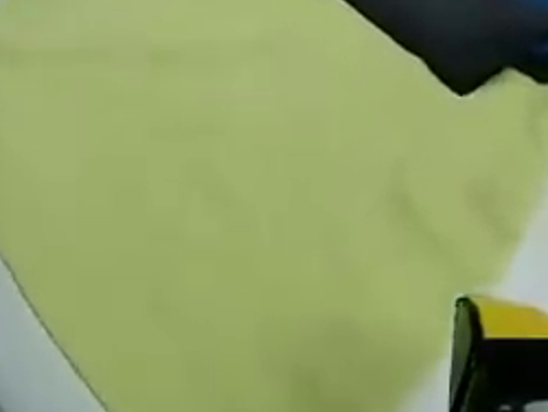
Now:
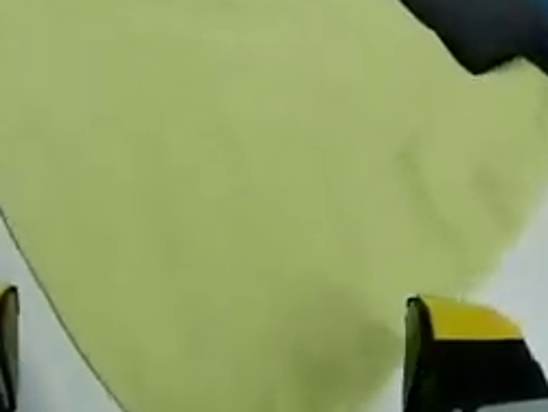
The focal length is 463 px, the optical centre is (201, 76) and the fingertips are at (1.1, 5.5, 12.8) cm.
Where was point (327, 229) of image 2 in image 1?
[327, 266]
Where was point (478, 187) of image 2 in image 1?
[473, 203]
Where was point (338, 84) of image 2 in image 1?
[325, 124]
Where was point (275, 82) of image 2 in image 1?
[263, 130]
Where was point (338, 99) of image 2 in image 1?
[326, 140]
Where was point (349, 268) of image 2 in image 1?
[350, 300]
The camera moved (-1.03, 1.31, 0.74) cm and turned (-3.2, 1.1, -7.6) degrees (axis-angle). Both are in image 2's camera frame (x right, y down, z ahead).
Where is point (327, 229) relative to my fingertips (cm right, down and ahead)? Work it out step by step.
Match in image 1: (327, 266)
Lens distortion: significant, but it mostly cancels in the depth
Without the rotation = (327, 266) rotated by (3.2, -1.1, 7.6) degrees = (291, 250)
Parallax in x = 291 - 327 = -36 px
Pixels from centre = 291 - 201 = 90 px
Depth = (focal length * move right - pixels from centre * move ahead) / parallax = (463 * (-1.03) - 90 * 0.74) / (-36) = (-476.89 - 66.6) / (-36) = -543.49 / (-36) = 15.1 cm
Right of the camera: about 4.4 cm
Down from the camera: about 5.3 cm
Offset = (right, down, depth) - fingertips = (4.4, 5.3, 15.1) - (1.1, 5.5, 12.8) = (3.3, -0.2, 2.3) cm
Between the fingers? no
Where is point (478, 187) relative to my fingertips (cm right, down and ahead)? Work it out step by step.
Match in image 1: (473, 203)
Lens distortion: too large to triangulate
Depth: about 15.0 cm
Right of the camera: about 10.5 cm
Down from the camera: about 4.2 cm
Offset = (right, down, depth) - fingertips = (10.5, 4.2, 15.0) - (1.1, 5.5, 12.8) = (9.4, -1.3, 2.2) cm
Between the fingers? no
